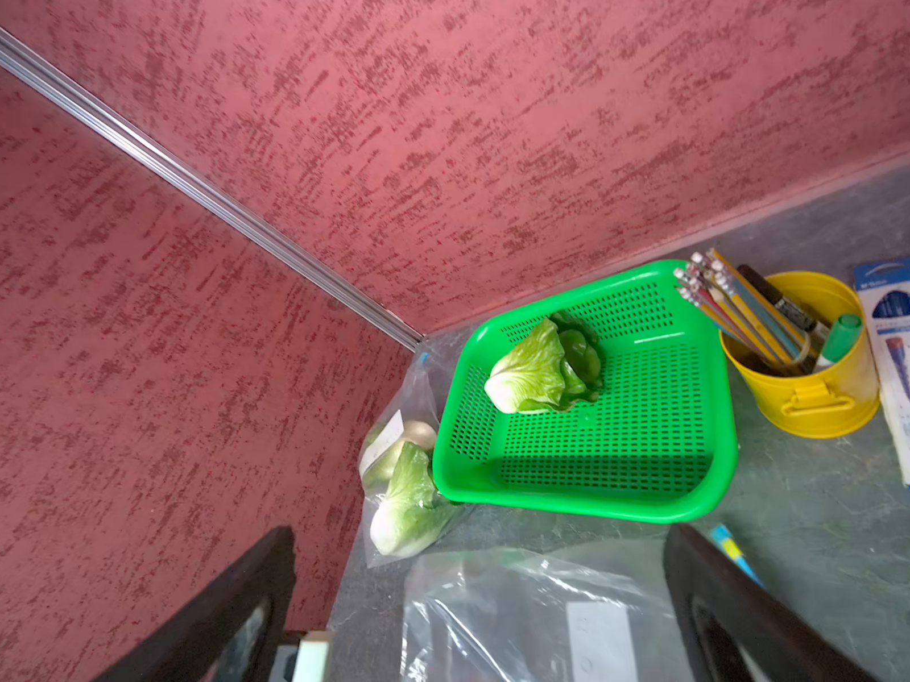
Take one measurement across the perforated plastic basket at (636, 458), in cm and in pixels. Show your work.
Actual size: about 26.8 cm
Opposite edges: (562, 293), (592, 515)
Size in pixels = sqrt((592 - 562)^2 + (515 - 293)^2) = 224 px
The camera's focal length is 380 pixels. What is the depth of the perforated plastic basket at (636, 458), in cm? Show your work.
Depth = focal length * actual size / size in pixels = 380 * 26.8 / 224 = 45.5 cm
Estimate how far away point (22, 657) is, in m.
0.47
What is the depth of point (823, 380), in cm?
28.0
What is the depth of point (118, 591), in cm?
54.2
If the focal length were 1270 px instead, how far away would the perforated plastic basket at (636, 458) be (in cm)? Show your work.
Depth = focal length * actual size / size in pixels = 1270 * 26.8 / 224 = 151.9 cm
